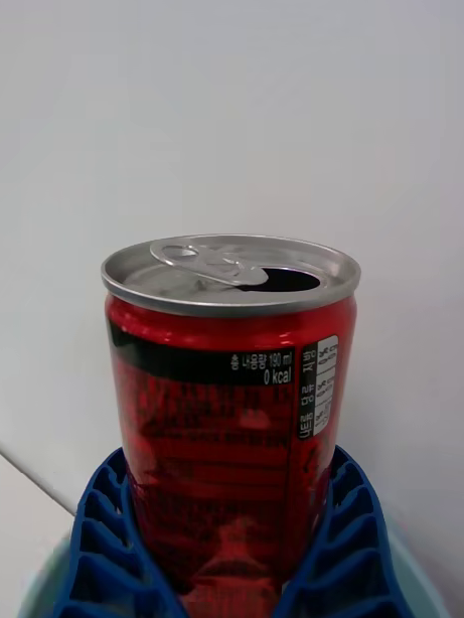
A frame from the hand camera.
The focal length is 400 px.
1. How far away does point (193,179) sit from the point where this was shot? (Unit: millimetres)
The depth is 201 mm.
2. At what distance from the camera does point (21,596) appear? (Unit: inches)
Maybe 13 in.
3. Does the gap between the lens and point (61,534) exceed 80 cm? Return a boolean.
false
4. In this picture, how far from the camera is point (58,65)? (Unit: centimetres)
It's roughly 23 cm from the lens.
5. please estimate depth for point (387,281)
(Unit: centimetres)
Depth: 17 cm.
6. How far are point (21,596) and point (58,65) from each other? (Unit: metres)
I get 0.42 m.
